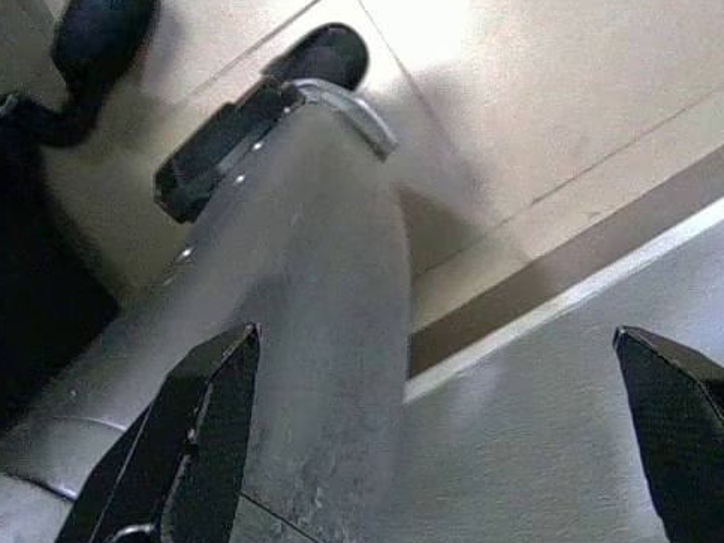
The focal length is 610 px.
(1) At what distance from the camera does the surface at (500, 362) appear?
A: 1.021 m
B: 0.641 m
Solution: B
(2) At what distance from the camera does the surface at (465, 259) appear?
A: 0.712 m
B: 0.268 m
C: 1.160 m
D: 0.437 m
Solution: A
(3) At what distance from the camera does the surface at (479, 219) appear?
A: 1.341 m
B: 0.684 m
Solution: B
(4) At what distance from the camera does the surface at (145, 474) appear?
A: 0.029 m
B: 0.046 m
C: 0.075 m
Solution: C
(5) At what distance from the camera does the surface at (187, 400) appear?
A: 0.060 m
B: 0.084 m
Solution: B
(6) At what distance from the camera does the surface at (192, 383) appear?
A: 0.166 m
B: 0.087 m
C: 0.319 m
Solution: B
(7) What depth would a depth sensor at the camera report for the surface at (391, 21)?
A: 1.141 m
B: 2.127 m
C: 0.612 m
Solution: C
